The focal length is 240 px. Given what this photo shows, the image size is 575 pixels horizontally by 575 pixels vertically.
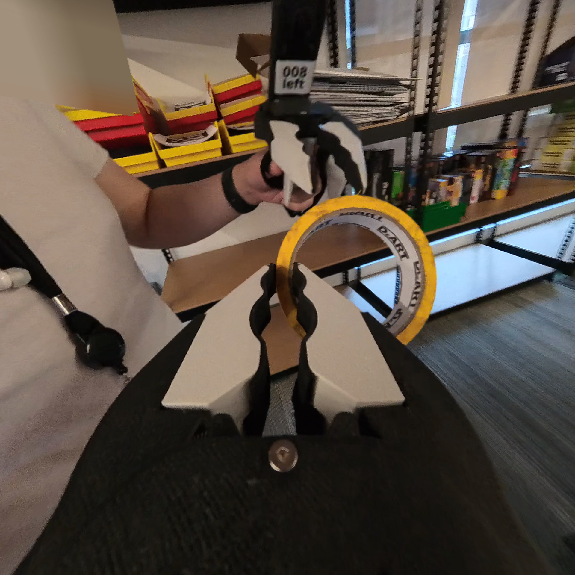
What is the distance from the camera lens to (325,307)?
9.8 centimetres

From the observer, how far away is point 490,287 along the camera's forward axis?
1.668 metres

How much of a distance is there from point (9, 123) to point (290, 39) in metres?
0.255

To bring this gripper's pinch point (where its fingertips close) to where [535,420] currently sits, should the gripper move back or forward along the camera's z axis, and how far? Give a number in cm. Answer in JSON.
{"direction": "forward", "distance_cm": 88.7}

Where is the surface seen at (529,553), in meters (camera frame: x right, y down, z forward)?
(0.041, 0.045, 0.041)

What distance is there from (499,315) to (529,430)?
30.46 inches

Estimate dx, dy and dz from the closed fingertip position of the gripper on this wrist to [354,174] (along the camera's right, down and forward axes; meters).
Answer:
(0.053, -0.073, 0.032)

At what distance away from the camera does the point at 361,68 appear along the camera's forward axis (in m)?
1.304

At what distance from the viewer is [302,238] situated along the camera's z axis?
14.3 centimetres

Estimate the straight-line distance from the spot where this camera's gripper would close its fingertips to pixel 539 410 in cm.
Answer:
154.7

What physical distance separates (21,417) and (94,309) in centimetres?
9.2

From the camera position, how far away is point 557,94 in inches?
42.57

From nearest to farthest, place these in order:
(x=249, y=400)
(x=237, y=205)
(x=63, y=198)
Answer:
(x=249, y=400) → (x=63, y=198) → (x=237, y=205)

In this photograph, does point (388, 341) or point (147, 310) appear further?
point (147, 310)

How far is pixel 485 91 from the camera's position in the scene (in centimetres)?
160.3

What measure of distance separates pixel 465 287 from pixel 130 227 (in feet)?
6.670

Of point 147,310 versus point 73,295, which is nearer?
point 73,295

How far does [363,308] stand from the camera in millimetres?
1706

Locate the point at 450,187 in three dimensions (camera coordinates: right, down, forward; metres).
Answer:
(0.914, -0.559, 1.349)

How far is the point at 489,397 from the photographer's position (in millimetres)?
1150

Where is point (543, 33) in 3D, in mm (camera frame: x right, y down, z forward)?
(1607, -1594, 1515)

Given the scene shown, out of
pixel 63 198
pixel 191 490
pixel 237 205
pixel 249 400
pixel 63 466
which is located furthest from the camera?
pixel 237 205

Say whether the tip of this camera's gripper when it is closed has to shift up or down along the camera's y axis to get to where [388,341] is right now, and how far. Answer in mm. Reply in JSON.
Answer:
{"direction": "down", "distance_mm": 32}

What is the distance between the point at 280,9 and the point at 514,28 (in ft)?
7.576

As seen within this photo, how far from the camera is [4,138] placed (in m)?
0.198

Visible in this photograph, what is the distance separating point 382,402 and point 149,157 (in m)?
0.976

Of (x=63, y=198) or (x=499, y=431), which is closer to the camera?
(x=63, y=198)
